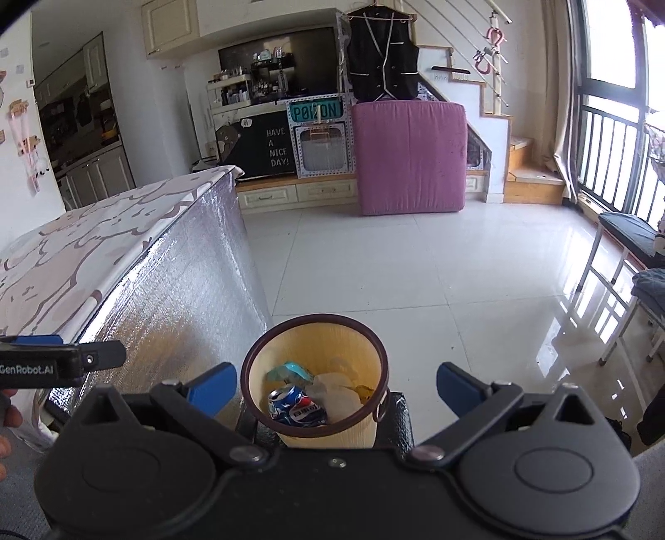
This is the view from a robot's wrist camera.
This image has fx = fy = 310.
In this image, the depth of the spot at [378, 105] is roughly 1.7 m.
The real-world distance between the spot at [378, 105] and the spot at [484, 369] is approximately 1.6 m.
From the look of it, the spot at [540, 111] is 2.0 m from the camera.
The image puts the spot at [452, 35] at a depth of 1.4 m.
